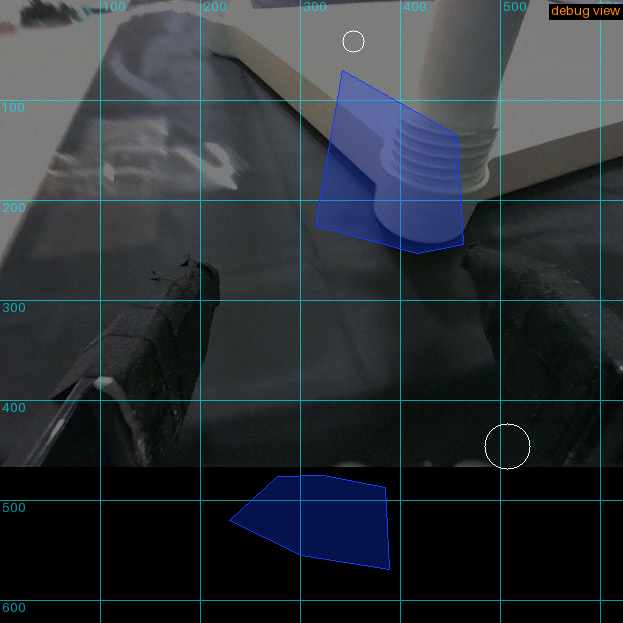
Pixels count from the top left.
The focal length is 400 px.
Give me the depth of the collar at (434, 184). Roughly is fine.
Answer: 0.18 metres.
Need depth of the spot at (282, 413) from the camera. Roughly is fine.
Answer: 0.14 metres.
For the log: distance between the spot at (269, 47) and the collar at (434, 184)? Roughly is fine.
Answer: 0.25 metres.
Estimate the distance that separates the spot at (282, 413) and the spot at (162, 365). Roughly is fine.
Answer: 0.08 metres.
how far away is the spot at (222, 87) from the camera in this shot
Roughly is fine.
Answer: 0.36 metres.
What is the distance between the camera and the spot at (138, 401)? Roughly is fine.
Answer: 0.06 metres.
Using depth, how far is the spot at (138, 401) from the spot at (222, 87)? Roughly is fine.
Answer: 0.34 metres.
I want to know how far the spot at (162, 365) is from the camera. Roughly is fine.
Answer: 0.07 metres.
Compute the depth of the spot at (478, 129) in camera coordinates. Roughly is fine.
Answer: 0.16 metres.
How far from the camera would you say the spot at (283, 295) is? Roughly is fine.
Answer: 0.17 metres.
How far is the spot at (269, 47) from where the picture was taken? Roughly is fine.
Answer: 0.36 metres.
